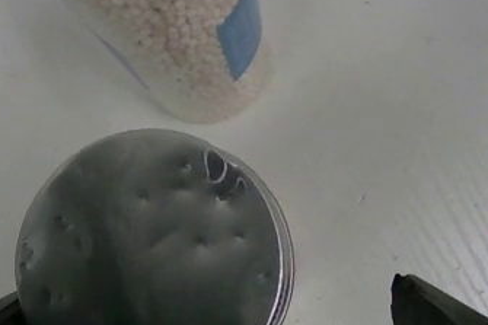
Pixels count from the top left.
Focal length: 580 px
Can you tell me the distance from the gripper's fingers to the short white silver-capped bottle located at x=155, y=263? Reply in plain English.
From the end effector fingertips to the short white silver-capped bottle located at x=155, y=263 it is 0.04 meters.

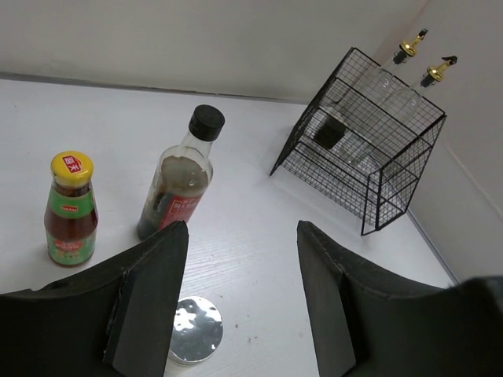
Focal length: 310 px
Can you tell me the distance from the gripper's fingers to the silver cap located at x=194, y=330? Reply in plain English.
From the end effector fingertips to the silver cap located at x=194, y=330 it is 0.17 meters.

